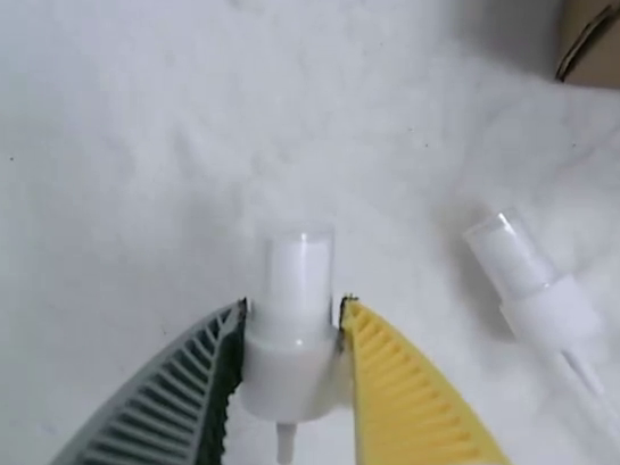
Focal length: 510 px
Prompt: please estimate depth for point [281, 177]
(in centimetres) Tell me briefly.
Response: Point [281, 177] has a depth from the camera of 18.3 centimetres.

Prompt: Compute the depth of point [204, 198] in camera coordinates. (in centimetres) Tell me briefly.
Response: Relative to the camera, point [204, 198] sits at a depth of 18.7 centimetres.

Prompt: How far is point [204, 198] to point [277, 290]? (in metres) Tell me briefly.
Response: As the crow flies, point [204, 198] to point [277, 290] is 0.077 metres.

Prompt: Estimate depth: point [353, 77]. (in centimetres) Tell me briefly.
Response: Point [353, 77] has a depth from the camera of 18.4 centimetres.

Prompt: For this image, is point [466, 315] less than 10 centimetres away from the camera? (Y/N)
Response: N

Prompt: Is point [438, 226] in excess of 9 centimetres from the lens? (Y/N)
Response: Y

